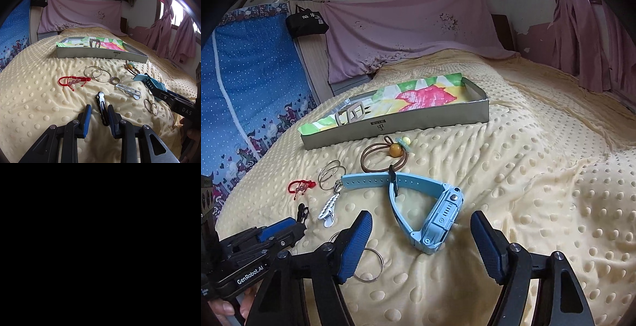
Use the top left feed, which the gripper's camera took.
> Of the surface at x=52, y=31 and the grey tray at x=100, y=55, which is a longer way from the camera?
The surface at x=52, y=31
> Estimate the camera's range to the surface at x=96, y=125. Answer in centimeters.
9.4 cm
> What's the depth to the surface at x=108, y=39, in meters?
0.402 m
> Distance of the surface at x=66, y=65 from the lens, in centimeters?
17.8 cm
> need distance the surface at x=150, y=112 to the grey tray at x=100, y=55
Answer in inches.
7.8 in
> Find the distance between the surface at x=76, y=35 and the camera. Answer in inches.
20.6 in
